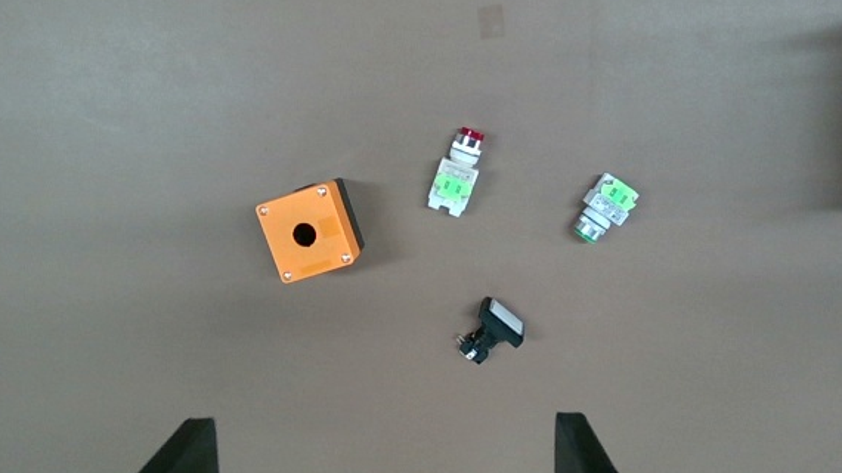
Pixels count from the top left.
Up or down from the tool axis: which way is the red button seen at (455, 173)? up
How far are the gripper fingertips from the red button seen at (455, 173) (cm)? 38.8 centimeters
